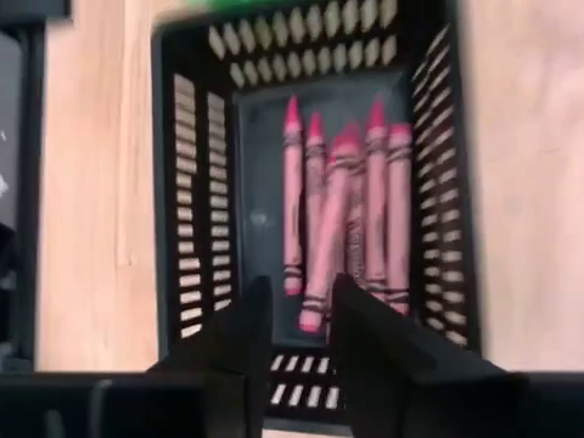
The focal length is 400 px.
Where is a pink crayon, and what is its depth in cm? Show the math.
Pixel: (342, 159)
Edge pixels: (311, 331), (348, 131)
Apparent size = √((348 - 311)² + (331 - 131)²) = 203 px
Physical size ≈ 9.1 cm
Depth = focal length · physical size / apparent size = 400 · 9.1 / 203 = 17.9 cm
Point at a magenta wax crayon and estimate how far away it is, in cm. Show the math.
Pixel: (293, 139)
Edge pixels: (293, 96), (293, 295)
Apparent size = 295 - 96 = 199 px
Physical size ≈ 9.3 cm
Depth = focal length · physical size / apparent size = 400 · 9.3 / 199 = 18.7 cm
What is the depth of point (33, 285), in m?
0.24
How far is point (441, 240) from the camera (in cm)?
14.1
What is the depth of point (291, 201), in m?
0.18
